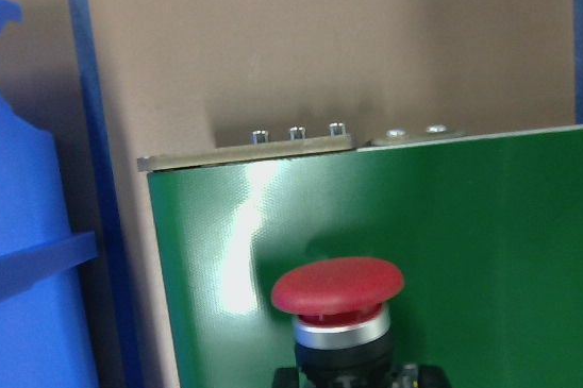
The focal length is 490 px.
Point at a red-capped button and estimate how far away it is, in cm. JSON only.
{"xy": [342, 285], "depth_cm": 13.6}
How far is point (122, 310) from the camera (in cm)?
26.2
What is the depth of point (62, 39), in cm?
24.3
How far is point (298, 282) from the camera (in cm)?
13.9
